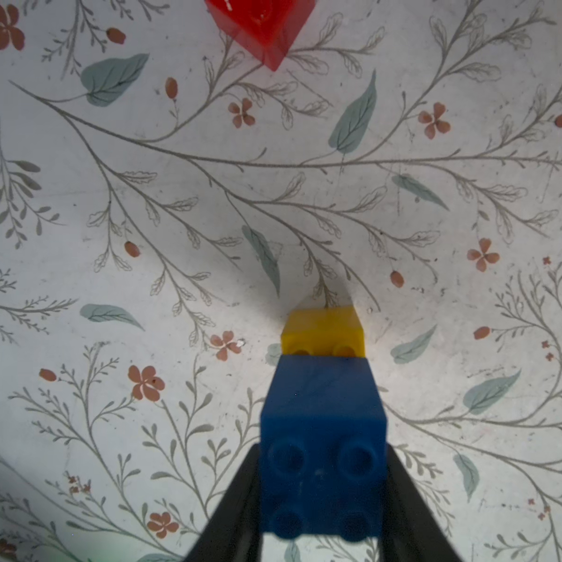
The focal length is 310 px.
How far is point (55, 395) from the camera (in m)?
0.164
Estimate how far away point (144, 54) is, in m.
0.140
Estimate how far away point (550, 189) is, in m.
0.146
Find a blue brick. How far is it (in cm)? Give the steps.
Position in the image: (322, 461)
Endpoints: (260, 446), (385, 450)
Size in pixels = √((385 - 260)² + (450 - 446)²) = 125 px
Actual size ≈ 3.1 cm
Distance = focal length · actual size / size in pixels = 310 · 3.1 / 125 = 7.7 cm
